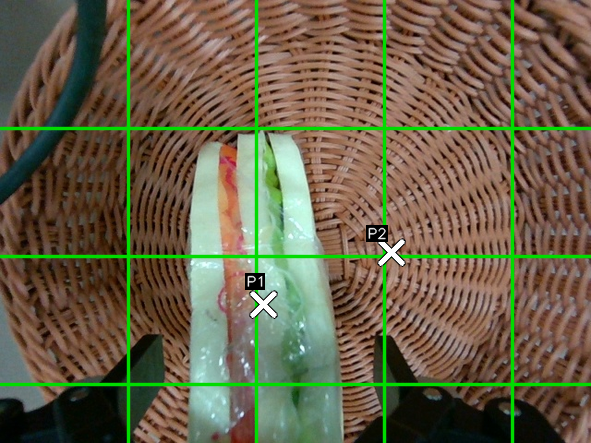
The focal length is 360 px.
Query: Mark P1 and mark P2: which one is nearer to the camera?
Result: mark P1
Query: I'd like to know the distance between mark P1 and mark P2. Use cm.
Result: 9.1 centimeters
